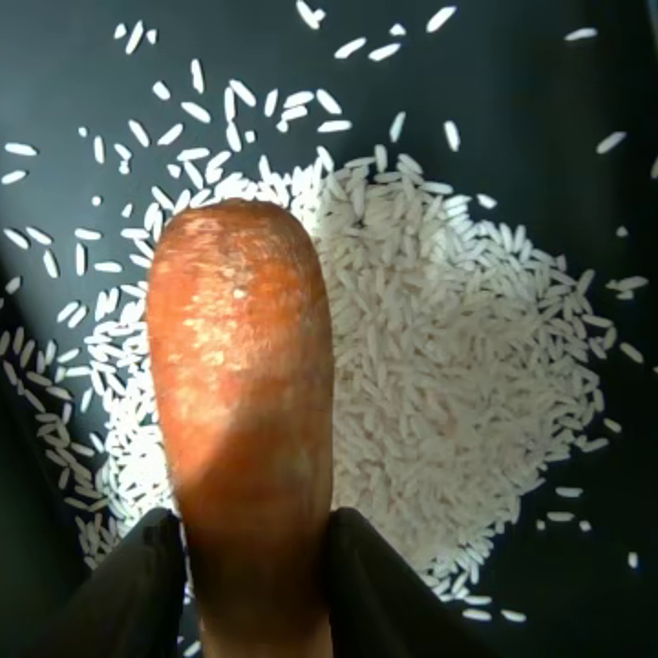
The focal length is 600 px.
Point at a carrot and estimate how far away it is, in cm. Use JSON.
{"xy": [238, 311], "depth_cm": 7.8}
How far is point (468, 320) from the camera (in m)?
0.139
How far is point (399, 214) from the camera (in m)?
0.135
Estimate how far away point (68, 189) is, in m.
0.138
